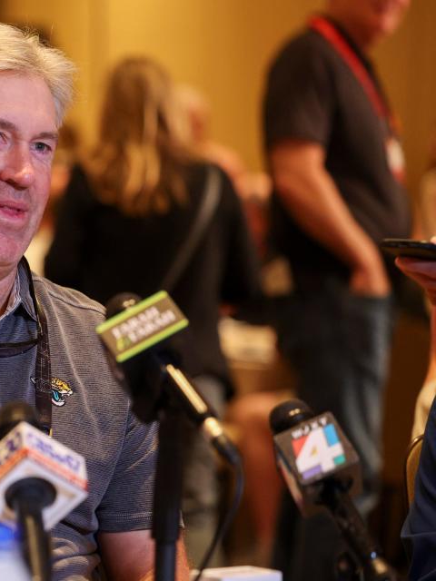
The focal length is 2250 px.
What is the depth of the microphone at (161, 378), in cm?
189.0
